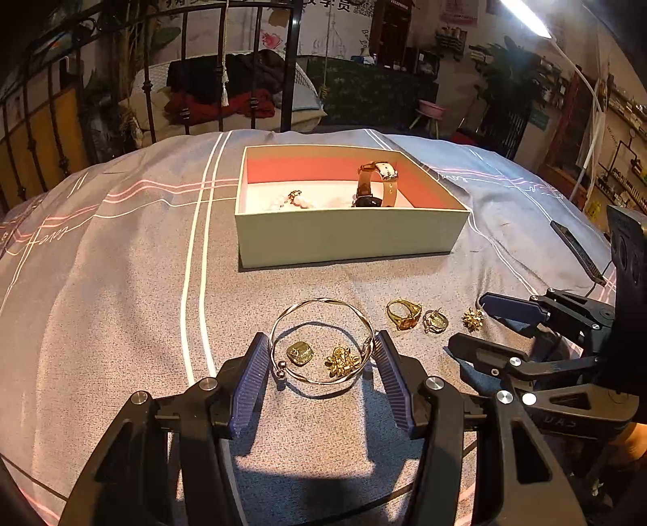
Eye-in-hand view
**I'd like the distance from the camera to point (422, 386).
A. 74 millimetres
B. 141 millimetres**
A. 74 millimetres

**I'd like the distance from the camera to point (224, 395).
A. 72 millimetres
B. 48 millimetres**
A. 72 millimetres

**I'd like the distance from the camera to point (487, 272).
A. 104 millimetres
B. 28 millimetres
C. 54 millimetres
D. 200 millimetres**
D. 200 millimetres

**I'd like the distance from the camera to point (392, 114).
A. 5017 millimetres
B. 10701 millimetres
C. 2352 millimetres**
C. 2352 millimetres

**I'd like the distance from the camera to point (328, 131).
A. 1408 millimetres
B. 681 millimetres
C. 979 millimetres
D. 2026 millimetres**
D. 2026 millimetres

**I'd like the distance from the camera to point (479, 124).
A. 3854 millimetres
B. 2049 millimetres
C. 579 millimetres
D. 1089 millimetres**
B. 2049 millimetres

